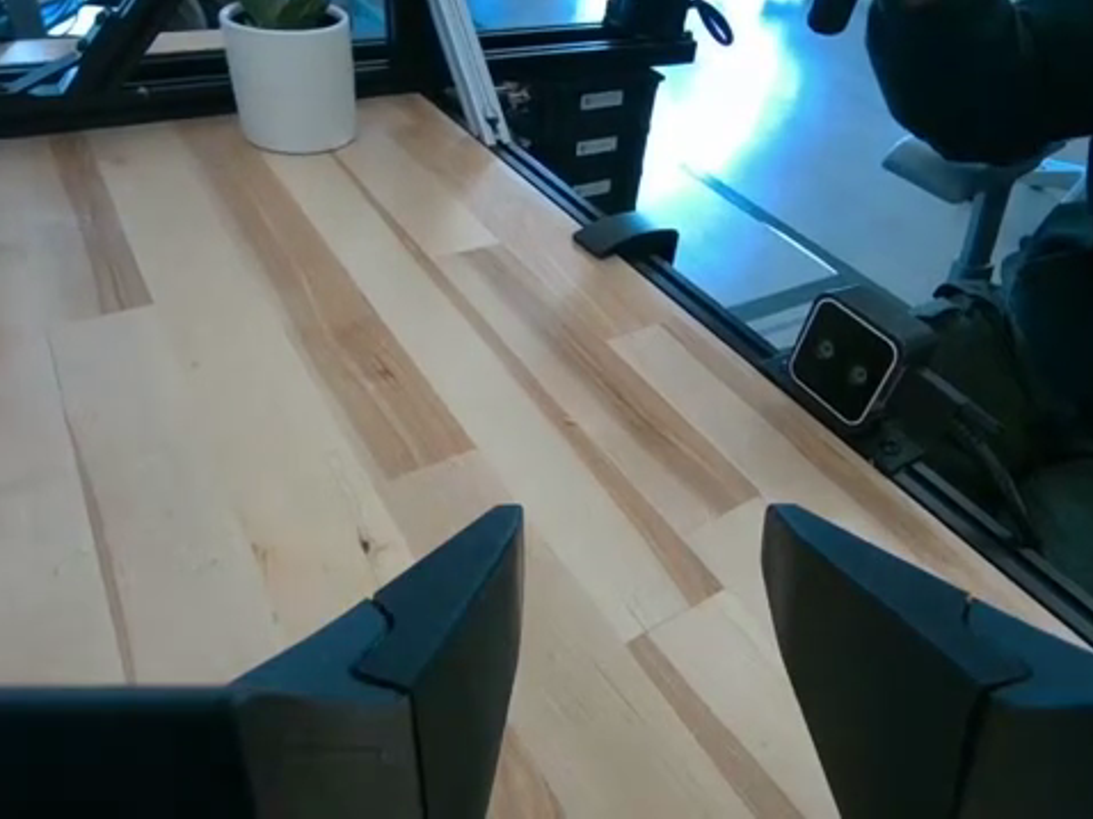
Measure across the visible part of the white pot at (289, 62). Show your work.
Real span ~ 7.6 cm
Opposite edges: (233, 81), (354, 74)
Span in the image = sqrt((354 - 233)**2 + (81 - 74)**2) = 121 px
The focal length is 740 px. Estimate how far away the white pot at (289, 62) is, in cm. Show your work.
Depth = focal length * real span / span in the image = 740 * 7.6 / 121 = 46.5 cm
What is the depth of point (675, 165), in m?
2.628
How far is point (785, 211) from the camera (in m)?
2.421
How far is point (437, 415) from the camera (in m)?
0.316
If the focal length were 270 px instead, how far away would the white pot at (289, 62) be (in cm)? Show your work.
Depth = focal length * real span / span in the image = 270 * 7.6 / 121 = 17.0 cm
